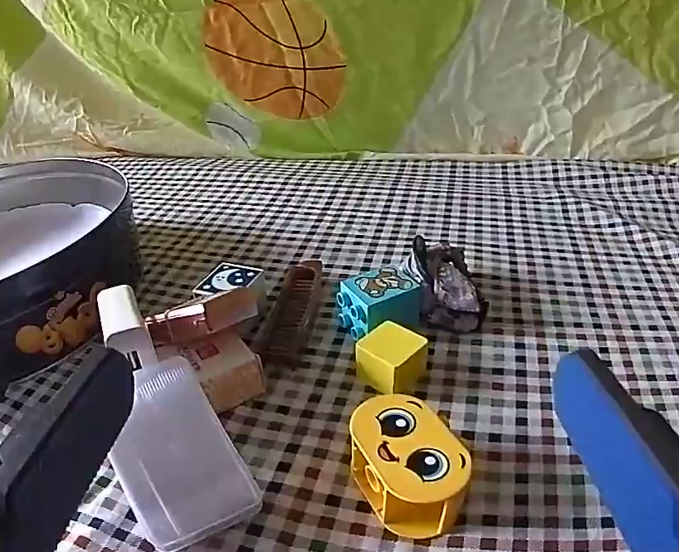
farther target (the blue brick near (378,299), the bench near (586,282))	The bench.
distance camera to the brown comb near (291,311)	0.32 meters.
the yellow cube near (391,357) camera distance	0.26 meters.
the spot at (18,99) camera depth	0.57 meters.
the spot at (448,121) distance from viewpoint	0.53 meters.
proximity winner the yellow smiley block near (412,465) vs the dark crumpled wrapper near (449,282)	The yellow smiley block.
